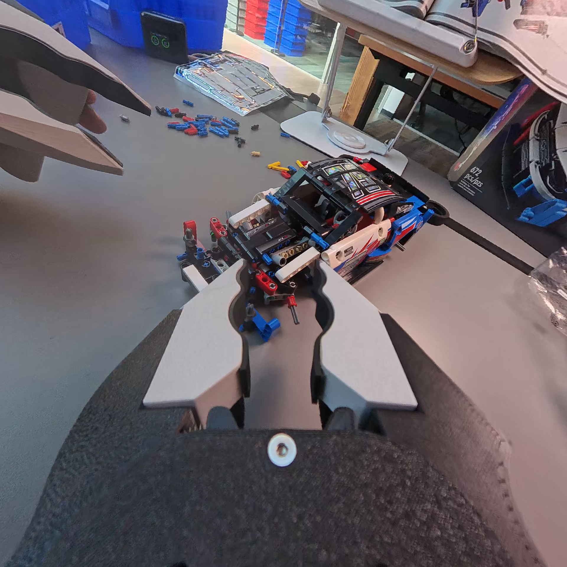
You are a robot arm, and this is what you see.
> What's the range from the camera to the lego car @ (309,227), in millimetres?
190 millimetres.
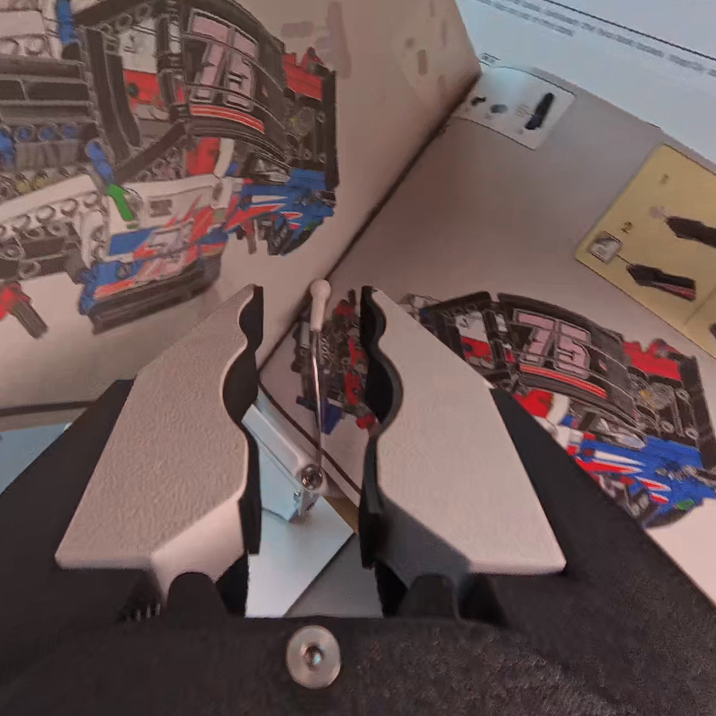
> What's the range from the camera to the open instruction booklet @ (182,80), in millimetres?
103 millimetres.
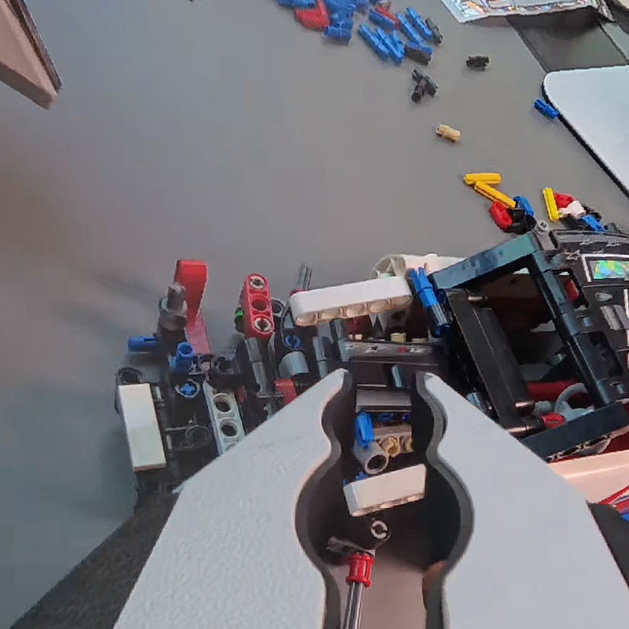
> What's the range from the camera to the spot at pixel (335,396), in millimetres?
120 millimetres.
